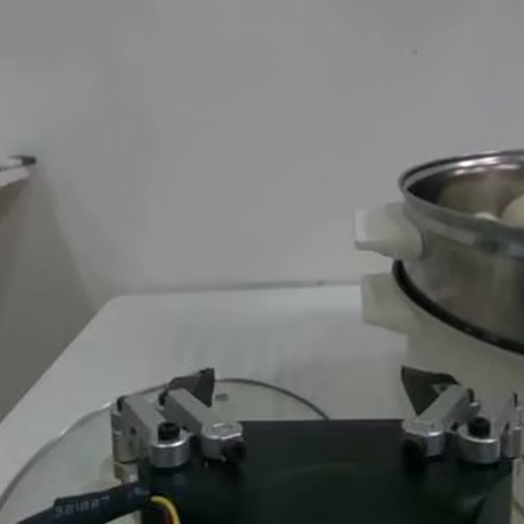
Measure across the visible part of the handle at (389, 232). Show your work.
True size ≈ 4.6 cm
Edge pixels: (355, 232), (419, 232)
Apparent size = 419 - 355 = 64 px
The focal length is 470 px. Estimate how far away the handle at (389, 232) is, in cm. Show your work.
Depth = focal length × true size / apparent size = 470 × 4.6 / 64 = 33.8 cm
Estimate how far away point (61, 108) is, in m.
0.659
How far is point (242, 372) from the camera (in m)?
0.525
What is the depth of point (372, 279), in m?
0.404
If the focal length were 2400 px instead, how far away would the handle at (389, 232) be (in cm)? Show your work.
Depth = focal length × true size / apparent size = 2400 × 4.6 / 64 = 172.5 cm
